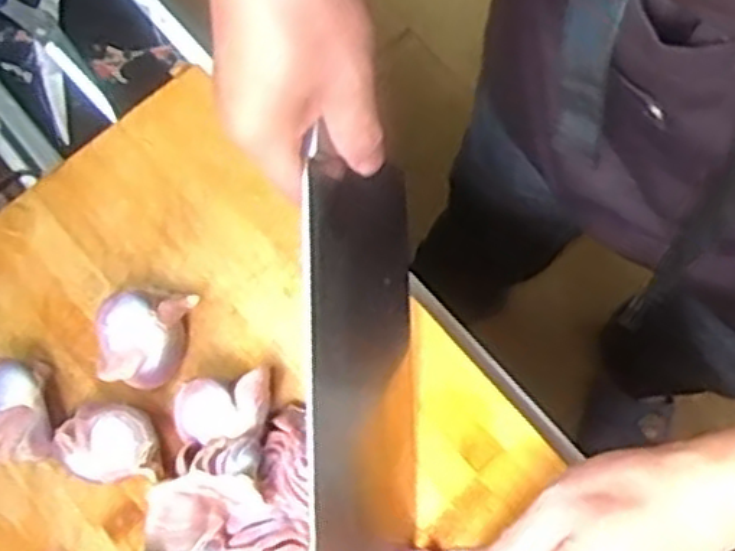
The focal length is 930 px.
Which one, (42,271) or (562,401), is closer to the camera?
(42,271)

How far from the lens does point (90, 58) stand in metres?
0.588

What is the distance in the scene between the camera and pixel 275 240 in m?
0.509

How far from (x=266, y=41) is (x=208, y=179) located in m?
0.167

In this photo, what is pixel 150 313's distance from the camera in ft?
1.566

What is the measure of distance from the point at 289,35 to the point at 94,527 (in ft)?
0.871

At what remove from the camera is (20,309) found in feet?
1.658

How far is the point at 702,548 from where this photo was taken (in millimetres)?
381

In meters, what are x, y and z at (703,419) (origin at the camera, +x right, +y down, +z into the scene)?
(0.399, 0.170, 1.086)

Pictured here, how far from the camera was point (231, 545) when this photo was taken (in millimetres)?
448

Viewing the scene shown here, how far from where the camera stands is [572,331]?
1.157 meters

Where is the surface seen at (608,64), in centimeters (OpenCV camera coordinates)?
(9.5, -8.4, 36.5)

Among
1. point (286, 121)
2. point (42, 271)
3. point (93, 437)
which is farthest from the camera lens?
point (42, 271)

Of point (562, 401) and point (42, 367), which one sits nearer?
point (42, 367)

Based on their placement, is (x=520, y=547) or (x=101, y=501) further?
(x=101, y=501)

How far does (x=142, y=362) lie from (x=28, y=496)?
91 mm

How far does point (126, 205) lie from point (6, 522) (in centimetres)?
17.5

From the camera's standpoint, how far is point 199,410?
461 millimetres

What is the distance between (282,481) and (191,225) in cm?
15.2

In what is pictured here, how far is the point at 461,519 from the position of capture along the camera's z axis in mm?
465

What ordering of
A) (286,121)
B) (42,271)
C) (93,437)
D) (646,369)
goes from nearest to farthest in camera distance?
(286,121) < (93,437) < (42,271) < (646,369)

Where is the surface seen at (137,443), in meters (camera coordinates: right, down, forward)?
(-0.110, 0.081, 0.456)

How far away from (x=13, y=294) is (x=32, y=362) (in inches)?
1.68
